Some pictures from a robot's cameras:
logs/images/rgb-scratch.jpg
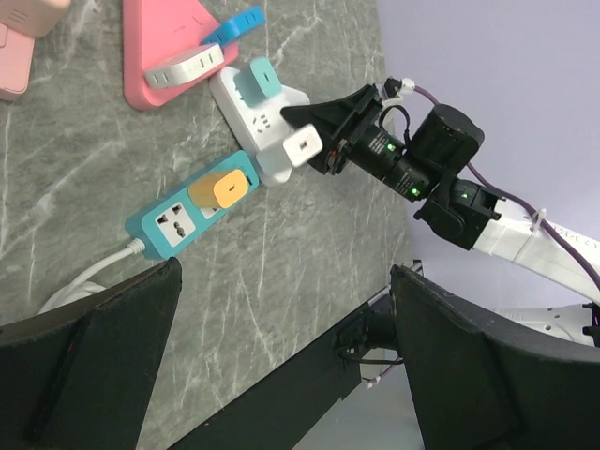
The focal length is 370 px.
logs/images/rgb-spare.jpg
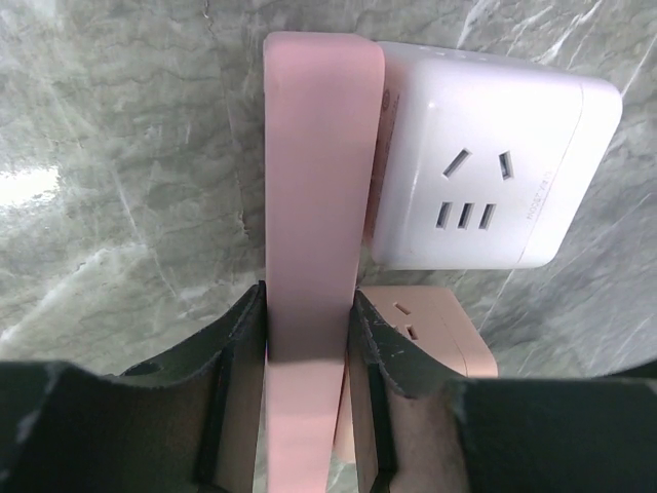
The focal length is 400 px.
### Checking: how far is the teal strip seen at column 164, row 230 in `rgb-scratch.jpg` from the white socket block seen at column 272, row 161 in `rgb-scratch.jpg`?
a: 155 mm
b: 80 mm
a

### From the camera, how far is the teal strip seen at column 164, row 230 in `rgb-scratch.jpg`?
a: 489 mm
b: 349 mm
b

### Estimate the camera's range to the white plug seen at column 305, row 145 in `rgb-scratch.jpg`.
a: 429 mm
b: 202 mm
a

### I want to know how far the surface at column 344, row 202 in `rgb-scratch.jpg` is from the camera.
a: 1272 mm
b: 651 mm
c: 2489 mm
b

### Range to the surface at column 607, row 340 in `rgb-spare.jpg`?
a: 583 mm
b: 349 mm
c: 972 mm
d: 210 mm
b

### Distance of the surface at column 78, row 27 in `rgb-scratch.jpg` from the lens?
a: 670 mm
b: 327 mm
b

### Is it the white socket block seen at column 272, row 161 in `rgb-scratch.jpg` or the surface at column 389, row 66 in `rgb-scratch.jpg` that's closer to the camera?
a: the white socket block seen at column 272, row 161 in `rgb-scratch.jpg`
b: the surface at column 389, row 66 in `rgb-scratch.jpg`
a

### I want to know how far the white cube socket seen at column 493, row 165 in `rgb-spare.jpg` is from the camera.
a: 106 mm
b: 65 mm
a

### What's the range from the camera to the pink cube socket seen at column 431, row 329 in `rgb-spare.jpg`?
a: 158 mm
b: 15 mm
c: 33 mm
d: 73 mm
a

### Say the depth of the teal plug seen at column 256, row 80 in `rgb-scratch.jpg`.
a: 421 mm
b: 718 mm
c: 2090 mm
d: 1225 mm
a

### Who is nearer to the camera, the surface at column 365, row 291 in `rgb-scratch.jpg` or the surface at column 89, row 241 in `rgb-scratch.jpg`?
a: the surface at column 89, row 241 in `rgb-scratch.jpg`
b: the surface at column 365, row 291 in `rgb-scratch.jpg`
a

